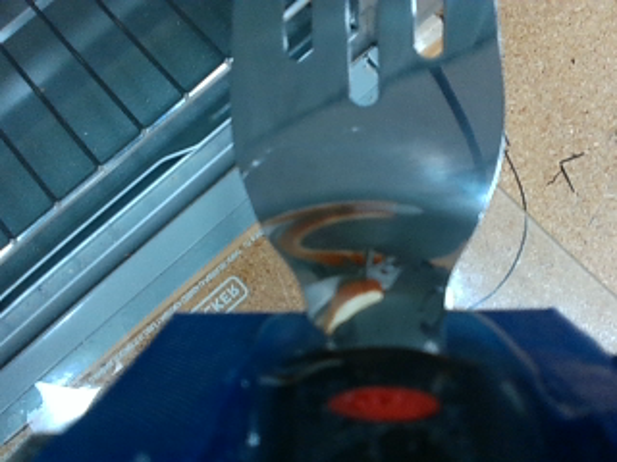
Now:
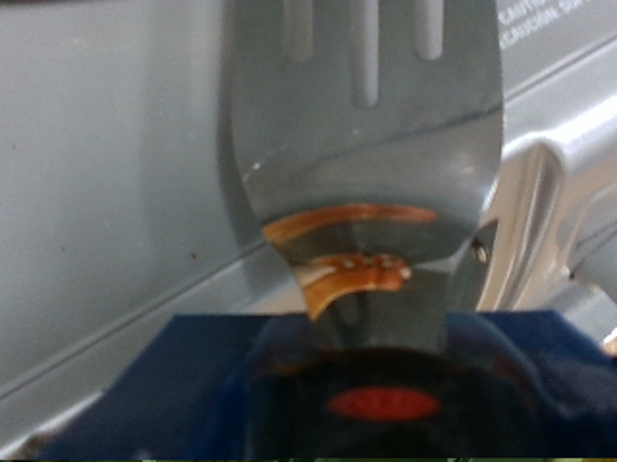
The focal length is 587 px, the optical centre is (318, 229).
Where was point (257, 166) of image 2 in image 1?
moved
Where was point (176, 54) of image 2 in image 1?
out of view
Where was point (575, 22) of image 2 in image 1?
out of view
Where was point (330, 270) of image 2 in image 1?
moved
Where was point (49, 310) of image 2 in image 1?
out of view
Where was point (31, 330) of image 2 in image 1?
out of view
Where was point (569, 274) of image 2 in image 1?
out of view
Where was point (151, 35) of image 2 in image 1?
out of view
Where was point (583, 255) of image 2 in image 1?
out of view
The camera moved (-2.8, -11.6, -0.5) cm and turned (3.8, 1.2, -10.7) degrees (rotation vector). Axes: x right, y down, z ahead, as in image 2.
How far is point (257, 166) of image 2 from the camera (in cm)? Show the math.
Match in image 1: it moved, so can't triangulate
Depth ≈ 10.3 cm
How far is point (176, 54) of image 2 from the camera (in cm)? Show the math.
Match in image 1: out of view, so can't triangulate
Depth ≈ 11.9 cm
